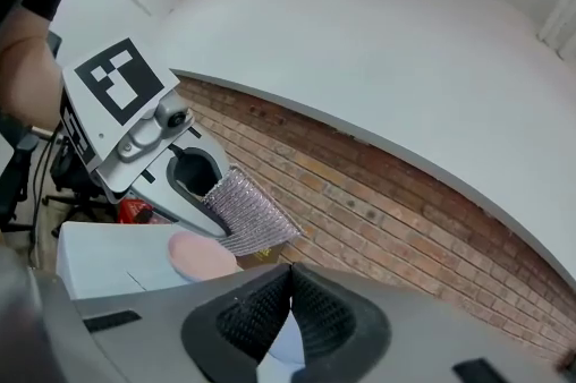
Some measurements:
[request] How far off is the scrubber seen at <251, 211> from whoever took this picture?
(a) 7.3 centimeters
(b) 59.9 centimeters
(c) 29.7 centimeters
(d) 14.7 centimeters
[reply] (d) 14.7 centimeters
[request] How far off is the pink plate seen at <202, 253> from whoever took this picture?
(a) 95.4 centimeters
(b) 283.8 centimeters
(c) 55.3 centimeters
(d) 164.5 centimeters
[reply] (c) 55.3 centimeters
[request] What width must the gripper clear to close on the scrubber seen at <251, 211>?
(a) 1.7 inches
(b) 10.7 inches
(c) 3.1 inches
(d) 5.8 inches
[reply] (c) 3.1 inches
